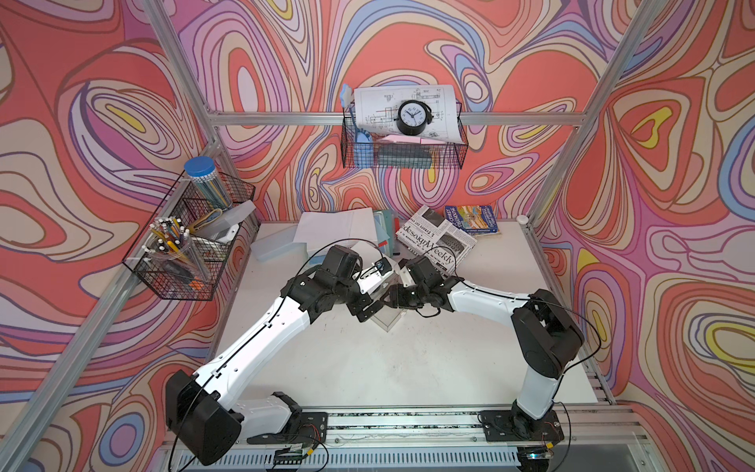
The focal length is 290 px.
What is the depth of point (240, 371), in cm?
42.1
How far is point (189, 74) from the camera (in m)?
0.80
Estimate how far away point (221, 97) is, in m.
0.88
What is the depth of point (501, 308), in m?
0.54
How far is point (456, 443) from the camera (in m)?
0.73
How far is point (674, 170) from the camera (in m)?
0.65
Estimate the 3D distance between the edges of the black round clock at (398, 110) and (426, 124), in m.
0.09
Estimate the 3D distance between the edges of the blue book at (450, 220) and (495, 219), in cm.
18.2
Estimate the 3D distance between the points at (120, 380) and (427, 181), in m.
1.06
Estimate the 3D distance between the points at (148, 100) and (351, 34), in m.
0.53
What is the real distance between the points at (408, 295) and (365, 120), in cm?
52.6
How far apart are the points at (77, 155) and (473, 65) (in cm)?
94.6
